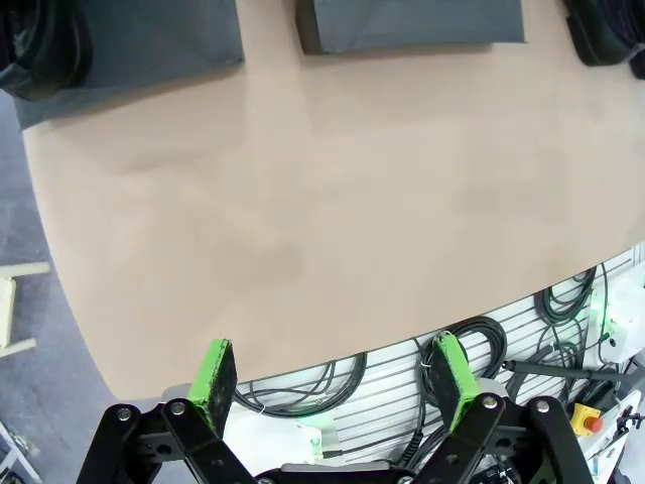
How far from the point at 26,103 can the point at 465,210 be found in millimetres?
450

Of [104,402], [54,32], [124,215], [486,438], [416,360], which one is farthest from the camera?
[104,402]

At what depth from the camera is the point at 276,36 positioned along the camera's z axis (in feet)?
1.019

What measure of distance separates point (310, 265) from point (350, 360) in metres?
0.257

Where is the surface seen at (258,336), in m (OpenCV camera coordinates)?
(-0.067, 0.098, 0.377)

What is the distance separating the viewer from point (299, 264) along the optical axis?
366mm

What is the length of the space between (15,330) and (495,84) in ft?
5.945

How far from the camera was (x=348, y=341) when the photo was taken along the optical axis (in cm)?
39.3

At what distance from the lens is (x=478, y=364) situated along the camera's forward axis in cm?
60.9

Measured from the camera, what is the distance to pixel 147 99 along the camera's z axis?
305 mm

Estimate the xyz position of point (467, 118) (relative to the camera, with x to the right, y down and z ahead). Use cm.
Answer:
(15.8, -13.6, 35.8)

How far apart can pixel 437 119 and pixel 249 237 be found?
228mm

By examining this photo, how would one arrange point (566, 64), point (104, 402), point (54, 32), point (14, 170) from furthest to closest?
point (104, 402) → point (14, 170) → point (566, 64) → point (54, 32)

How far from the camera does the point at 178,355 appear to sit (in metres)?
0.368

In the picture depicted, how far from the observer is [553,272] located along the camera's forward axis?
1.389 feet

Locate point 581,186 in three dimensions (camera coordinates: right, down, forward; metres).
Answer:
(0.352, -0.079, 0.402)

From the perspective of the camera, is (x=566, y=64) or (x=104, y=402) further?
(x=104, y=402)

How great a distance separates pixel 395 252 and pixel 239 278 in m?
0.163

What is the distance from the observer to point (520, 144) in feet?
1.228

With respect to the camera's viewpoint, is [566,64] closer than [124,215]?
No

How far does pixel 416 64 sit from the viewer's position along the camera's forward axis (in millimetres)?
337

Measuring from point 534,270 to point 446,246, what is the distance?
0.144 meters

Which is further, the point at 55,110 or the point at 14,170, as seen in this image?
the point at 14,170
